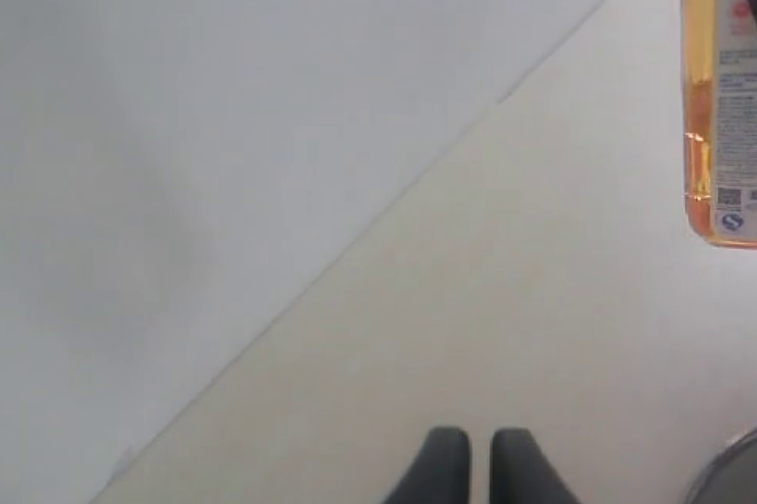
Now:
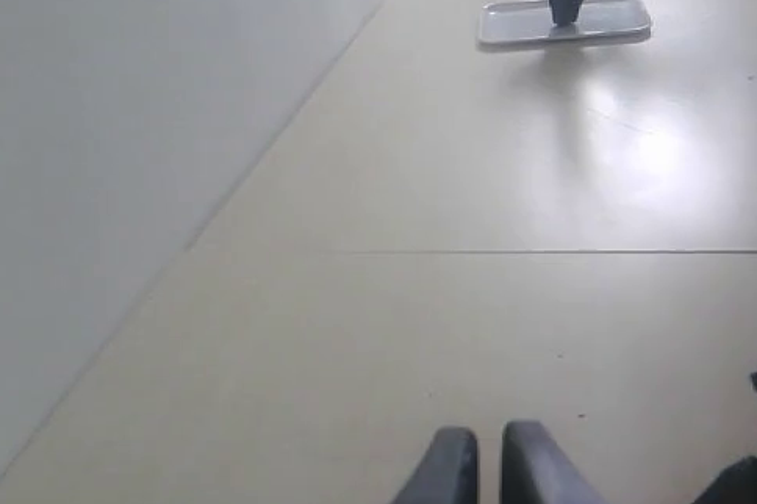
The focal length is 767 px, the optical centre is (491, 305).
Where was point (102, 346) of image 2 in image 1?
[444, 162]
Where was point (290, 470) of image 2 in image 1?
[602, 245]
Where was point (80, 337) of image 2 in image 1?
[436, 147]
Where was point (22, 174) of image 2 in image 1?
[429, 4]
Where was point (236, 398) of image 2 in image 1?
[553, 201]
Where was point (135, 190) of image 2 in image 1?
[480, 46]
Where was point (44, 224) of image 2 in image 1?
[432, 48]
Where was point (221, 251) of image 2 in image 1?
[526, 113]
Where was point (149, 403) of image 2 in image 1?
[485, 198]
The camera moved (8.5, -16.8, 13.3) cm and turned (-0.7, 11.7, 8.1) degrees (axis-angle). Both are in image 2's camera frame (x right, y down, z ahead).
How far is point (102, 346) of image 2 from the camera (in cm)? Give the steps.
Same point in image 1: (444, 162)
Lens distortion: small
Corrected for the turn = (444, 162) rotated by (0.7, -11.7, -8.1) degrees = (261, 167)
Shift in y = 167 − 346 = -179 px
Pixels from centre = 167 − 305 = -138 px
Depth = (focal length × move down − pixels from centre × move ahead) / shift = (767 × (-16.8) − (-138) × 13.3) / (-179) = (-12885.6 − (-1835.4)) / (-179) = -11050.2 / (-179) = 61.7 cm
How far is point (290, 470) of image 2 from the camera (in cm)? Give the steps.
Same point in image 1: (602, 245)
Lens distortion: small
Corrected for the turn = (602, 245) rotated by (0.7, -11.7, -8.1) degrees = (435, 232)
Shift in y = 232 − 470 = -238 px
Pixels from centre = 232 − 305 = -73 px
Depth = (focal length × move down − pixels from centre × move ahead) / shift = (767 × (-16.8) − (-73) × 13.3) / (-238) = (-12885.6 − (-970.9)) / (-238) = -11914.7 / (-238) = 50.1 cm
